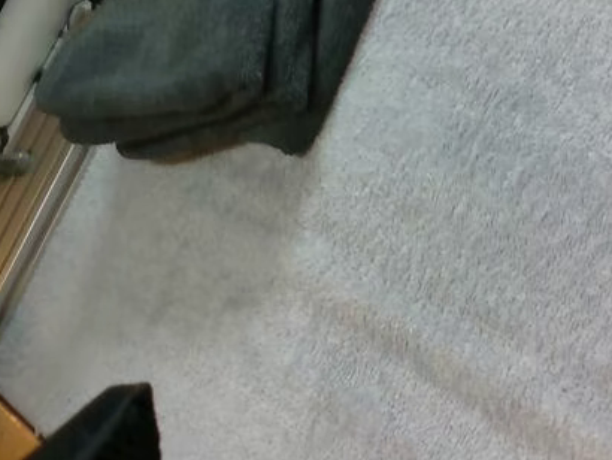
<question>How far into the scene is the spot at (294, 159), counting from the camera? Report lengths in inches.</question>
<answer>20 inches</answer>
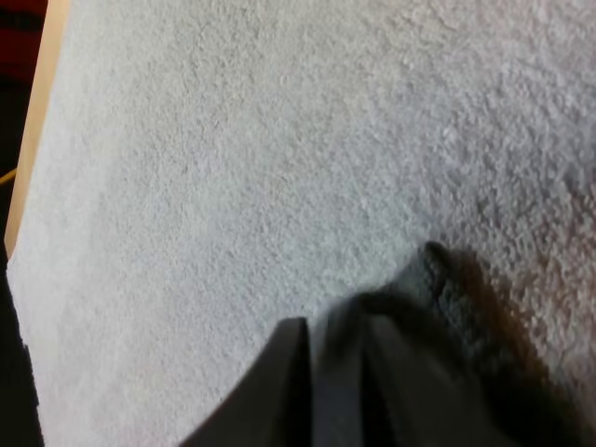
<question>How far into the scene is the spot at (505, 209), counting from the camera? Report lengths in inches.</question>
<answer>6 inches</answer>
